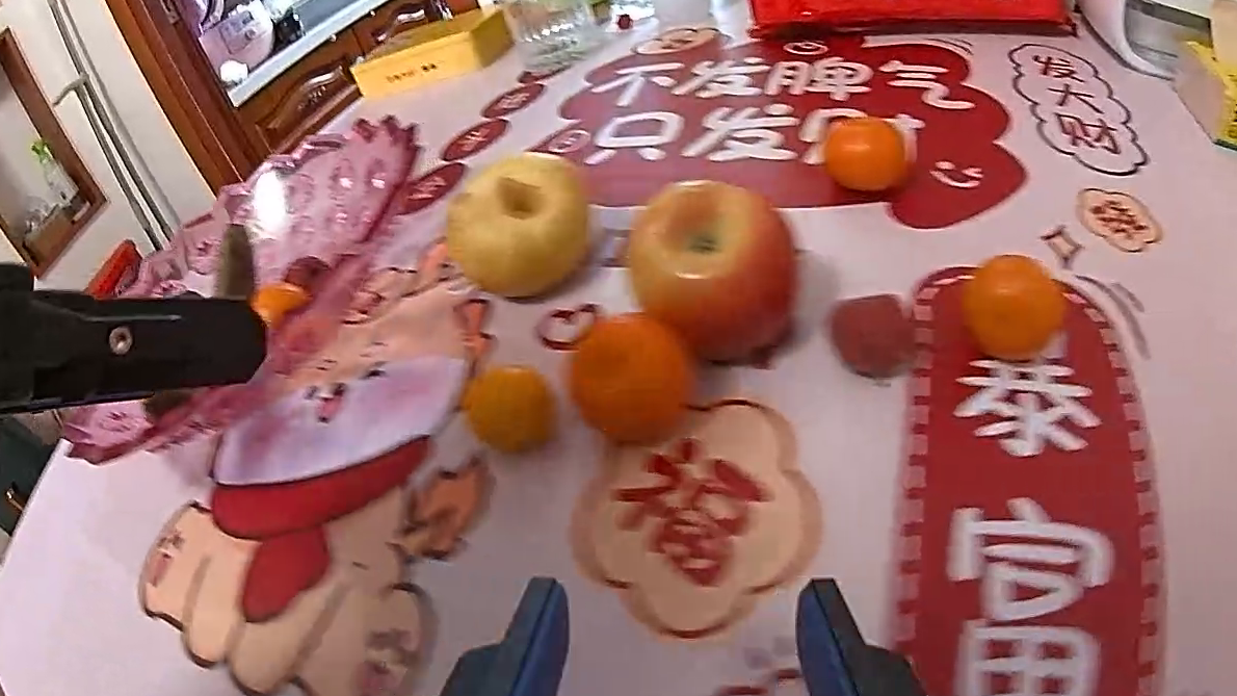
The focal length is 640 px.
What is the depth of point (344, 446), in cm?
26.6
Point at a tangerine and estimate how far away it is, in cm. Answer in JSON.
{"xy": [629, 367], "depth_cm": 21.1}
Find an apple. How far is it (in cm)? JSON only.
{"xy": [710, 250], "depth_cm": 22.0}
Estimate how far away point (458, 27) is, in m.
0.552
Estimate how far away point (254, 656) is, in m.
0.207
